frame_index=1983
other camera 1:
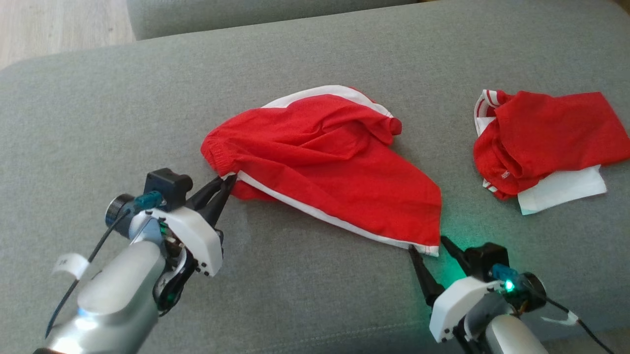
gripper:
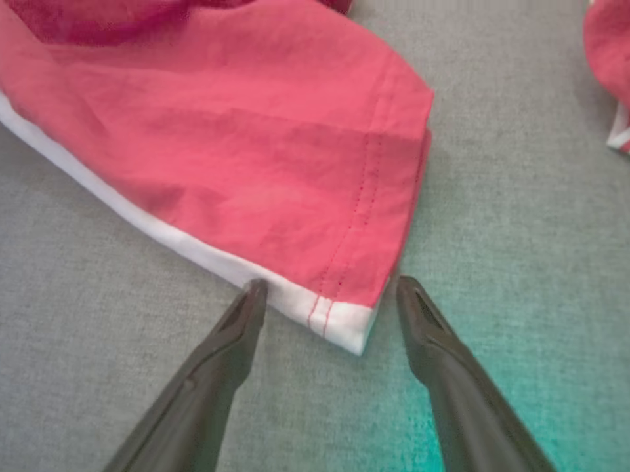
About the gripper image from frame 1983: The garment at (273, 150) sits 12.5 cm from the camera.
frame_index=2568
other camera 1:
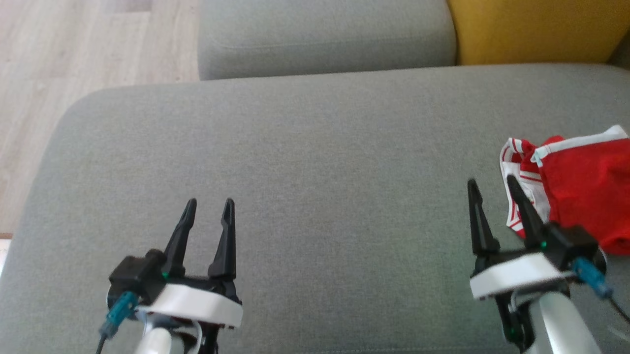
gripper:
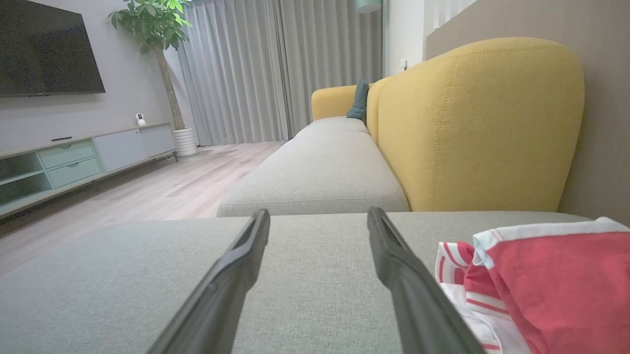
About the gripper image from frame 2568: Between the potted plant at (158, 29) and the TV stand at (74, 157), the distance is 190.6 cm.
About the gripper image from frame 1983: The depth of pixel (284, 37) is 13.4 cm.
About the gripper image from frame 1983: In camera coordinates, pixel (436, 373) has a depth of 7.2 cm.
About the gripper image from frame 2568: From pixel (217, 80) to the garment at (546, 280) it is 435.7 cm.
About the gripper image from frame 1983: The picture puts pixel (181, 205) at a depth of 11.8 cm.
